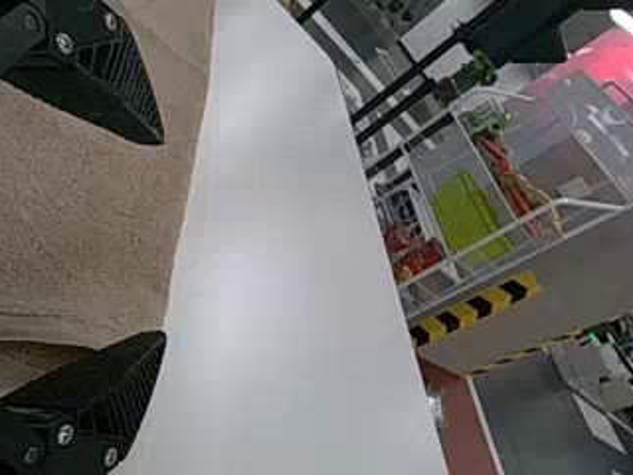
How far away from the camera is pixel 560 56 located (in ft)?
6.859

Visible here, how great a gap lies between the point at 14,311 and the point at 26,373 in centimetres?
3.2

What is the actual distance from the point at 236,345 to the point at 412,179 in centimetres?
210.8

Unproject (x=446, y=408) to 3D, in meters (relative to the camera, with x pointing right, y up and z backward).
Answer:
(0.794, -1.048, -2.600)

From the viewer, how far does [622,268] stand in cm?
207.1

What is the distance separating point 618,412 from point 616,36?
7555 millimetres

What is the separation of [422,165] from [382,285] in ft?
5.760

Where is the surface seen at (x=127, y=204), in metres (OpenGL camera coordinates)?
(-0.139, 0.024, -0.319)

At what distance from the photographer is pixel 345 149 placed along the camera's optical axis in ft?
2.608

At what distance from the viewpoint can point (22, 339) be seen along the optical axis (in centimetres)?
22.0

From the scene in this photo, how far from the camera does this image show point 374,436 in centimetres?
41.1

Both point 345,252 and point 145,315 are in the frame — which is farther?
point 345,252

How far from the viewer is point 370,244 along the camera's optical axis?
654mm

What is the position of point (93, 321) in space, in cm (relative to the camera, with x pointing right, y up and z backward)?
(-13.1, -5.0, -25.6)

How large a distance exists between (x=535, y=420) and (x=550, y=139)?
8.718 feet

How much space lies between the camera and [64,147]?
29.7 cm

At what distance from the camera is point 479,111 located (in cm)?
189.1

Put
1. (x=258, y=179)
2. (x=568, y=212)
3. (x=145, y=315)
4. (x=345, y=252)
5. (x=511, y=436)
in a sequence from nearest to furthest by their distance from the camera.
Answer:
(x=145, y=315) < (x=258, y=179) < (x=345, y=252) < (x=568, y=212) < (x=511, y=436)

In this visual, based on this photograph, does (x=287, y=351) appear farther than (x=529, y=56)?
No

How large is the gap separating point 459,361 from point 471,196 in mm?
1394

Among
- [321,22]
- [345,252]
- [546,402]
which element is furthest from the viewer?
[321,22]

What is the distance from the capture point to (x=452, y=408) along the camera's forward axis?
8.663ft

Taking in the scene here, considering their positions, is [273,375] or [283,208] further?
[283,208]
